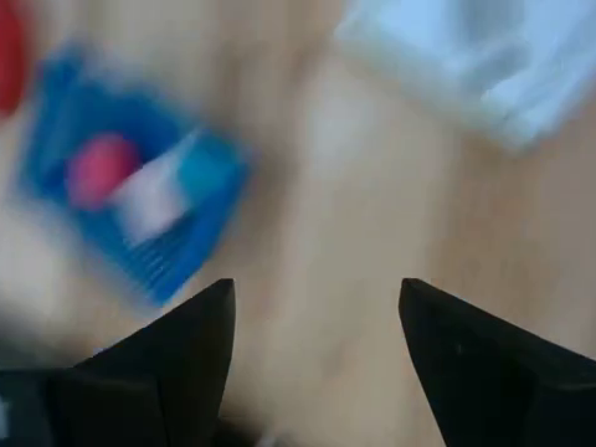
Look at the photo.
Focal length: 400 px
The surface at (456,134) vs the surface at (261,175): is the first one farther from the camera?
No
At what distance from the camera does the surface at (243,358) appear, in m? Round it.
0.30
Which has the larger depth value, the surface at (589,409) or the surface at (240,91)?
surface at (240,91)
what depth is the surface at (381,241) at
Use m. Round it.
0.25
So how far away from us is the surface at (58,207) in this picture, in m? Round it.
0.29
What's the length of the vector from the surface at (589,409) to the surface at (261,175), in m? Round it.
0.24
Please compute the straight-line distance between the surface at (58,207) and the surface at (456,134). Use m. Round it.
0.27
